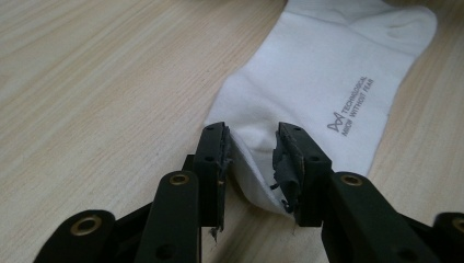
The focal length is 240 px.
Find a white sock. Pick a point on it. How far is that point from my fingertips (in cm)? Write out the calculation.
Where the fingertips would meet: at (252, 147), depth ~ 11.4 cm
White sock: at (317, 80), depth ~ 13.6 cm
Forward = object depth - fingertip depth = 13.6 - 11.4 = 2.2 cm
Right of the fingertips ~ 4.0 cm
Down from the fingertips ~ -3.7 cm
Straight-line distance = sqrt(forward**2 + right**2 + down**2) = sqrt(2.2**2 + 4.0**2 + (-3.7)**2) = 5.9 cm
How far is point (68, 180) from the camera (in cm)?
10.7
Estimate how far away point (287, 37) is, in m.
0.151
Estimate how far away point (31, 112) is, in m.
0.122
